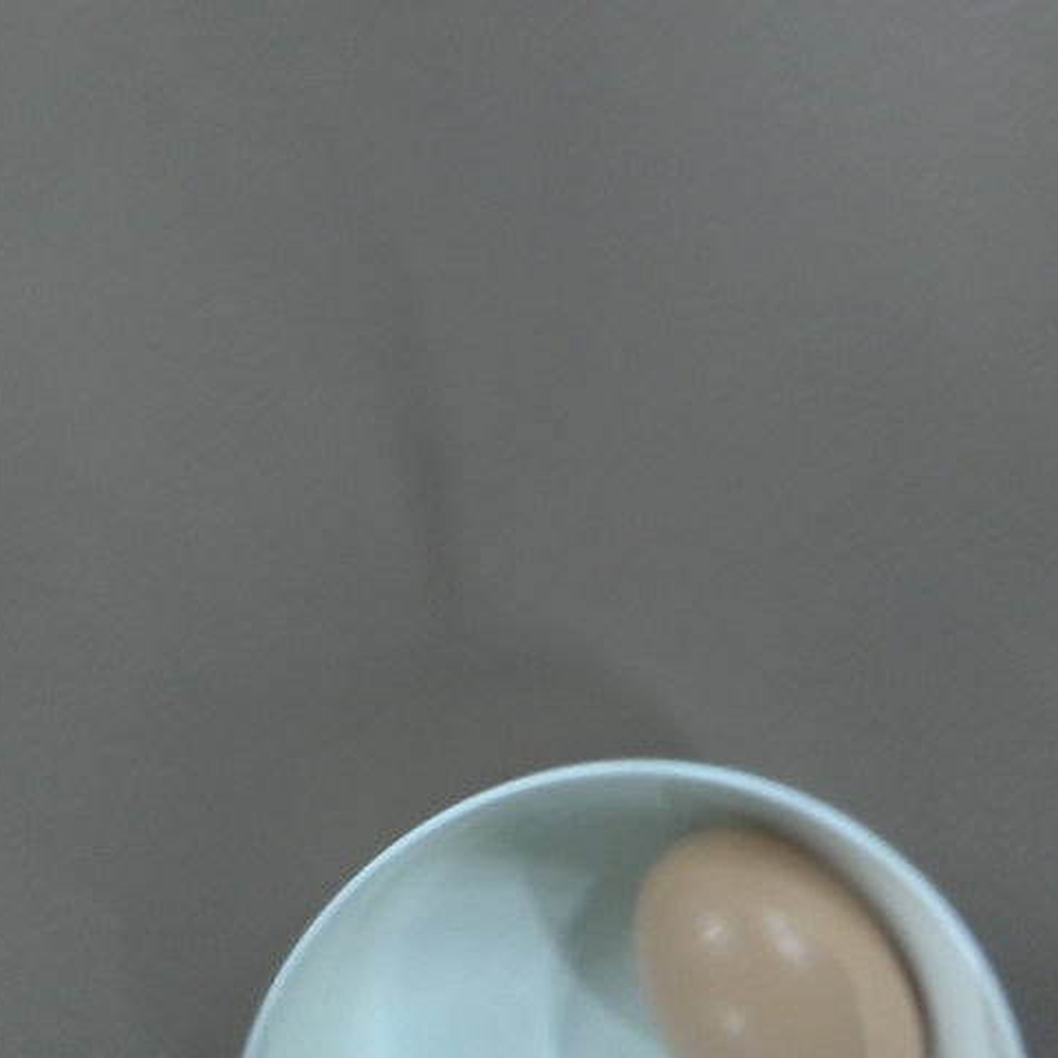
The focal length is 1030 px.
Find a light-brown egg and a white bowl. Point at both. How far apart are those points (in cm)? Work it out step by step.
Light-brown egg: at (763, 957), depth ≈ 16.6 cm
White bowl: at (474, 942), depth ≈ 19.3 cm
Offset across the image ≈ 4.9 cm
Depth offset = 19.3 - 16.6 = 2.7 cm
Straight-line distance = √(offset across the image² + depth offset²) = √(4.9² + 2.7²) = 5.6 cm
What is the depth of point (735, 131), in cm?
20.6
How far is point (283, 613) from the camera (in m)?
0.199
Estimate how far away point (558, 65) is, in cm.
20.5
